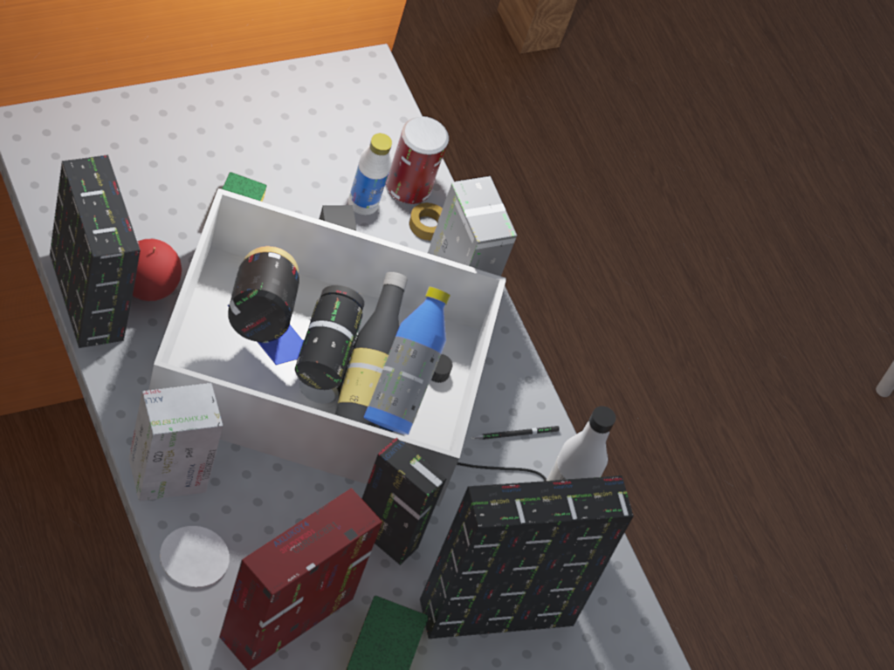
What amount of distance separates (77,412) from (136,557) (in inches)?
11.55

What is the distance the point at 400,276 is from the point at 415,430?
205 mm

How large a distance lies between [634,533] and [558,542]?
131.3cm

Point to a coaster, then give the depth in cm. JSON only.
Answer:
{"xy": [194, 557], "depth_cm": 292.4}

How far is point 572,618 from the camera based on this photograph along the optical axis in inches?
116.80

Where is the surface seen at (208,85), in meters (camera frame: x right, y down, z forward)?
(-0.343, -0.359, 3.374)

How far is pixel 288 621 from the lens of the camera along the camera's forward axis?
2818mm

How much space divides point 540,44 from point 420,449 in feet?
6.14

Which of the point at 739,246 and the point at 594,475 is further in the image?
the point at 739,246

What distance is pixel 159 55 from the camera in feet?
10.86

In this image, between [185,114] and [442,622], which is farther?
[185,114]

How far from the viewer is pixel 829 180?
465.8 cm

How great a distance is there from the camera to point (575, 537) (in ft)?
9.13

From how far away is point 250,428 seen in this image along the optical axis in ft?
9.85

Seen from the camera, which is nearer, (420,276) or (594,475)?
(594,475)

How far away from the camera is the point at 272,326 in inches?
117.05

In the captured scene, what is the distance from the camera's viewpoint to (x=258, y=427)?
299.4cm

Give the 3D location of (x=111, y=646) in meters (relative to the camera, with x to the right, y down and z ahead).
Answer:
(-0.535, 0.497, 3.740)
